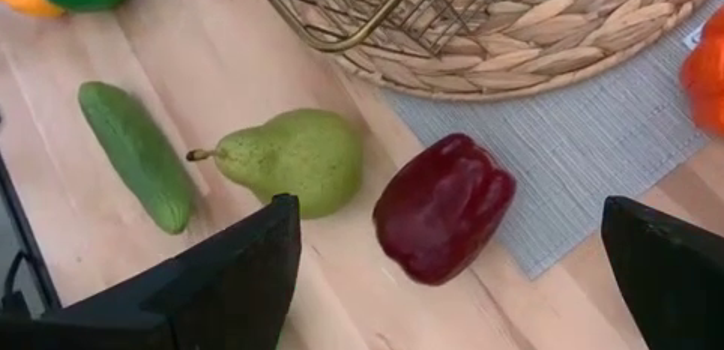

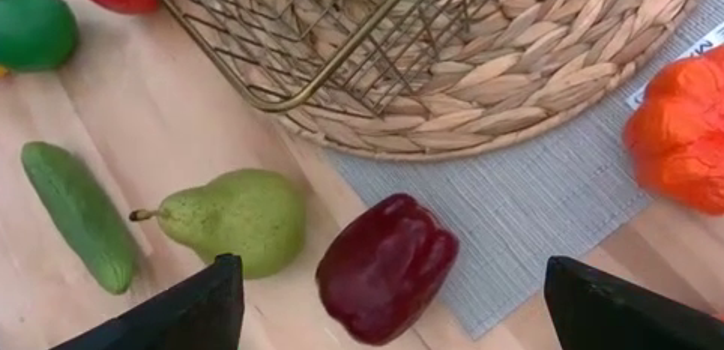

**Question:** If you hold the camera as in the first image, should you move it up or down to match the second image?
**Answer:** up

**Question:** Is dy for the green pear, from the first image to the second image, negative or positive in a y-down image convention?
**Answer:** positive

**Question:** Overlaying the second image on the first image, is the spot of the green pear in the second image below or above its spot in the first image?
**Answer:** below

